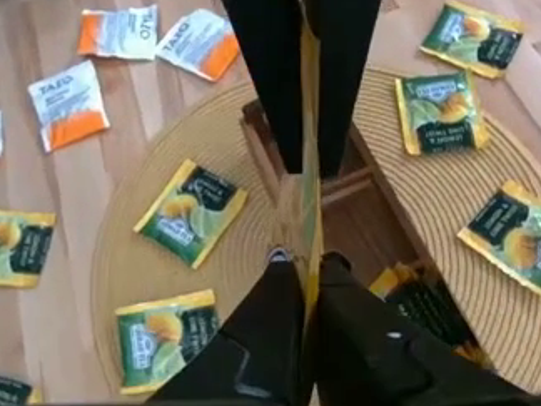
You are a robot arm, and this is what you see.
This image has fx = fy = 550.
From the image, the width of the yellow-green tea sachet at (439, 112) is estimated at 65 millimetres.
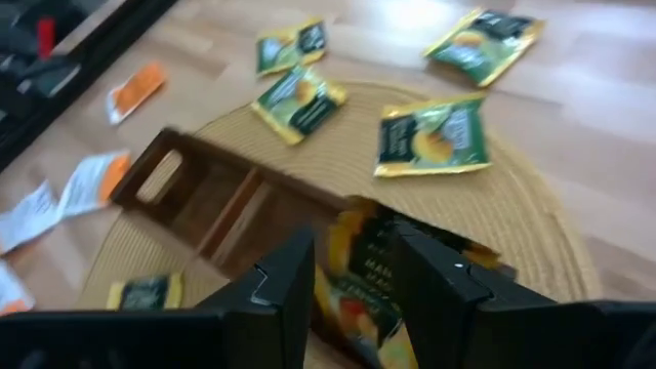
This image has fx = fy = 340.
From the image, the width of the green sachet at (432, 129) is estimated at 71 millimetres.
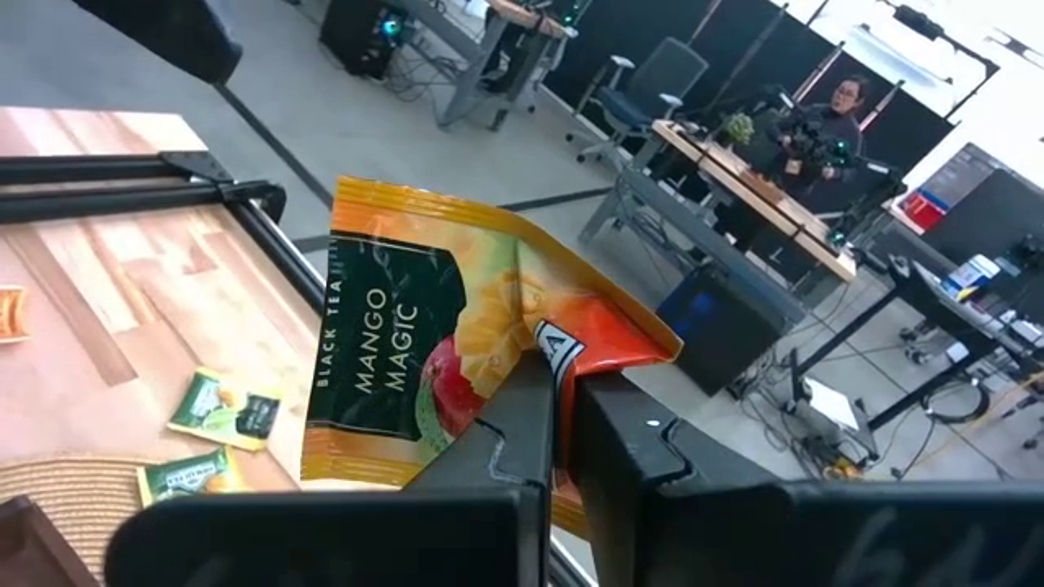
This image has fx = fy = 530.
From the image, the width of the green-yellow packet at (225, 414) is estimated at 74 millimetres.
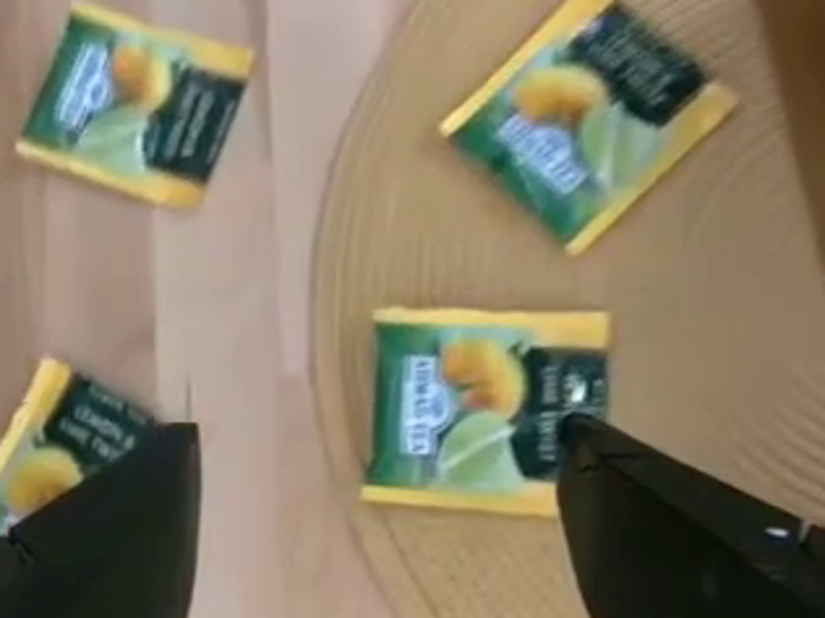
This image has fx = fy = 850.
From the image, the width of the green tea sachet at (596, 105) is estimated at 73 millimetres.
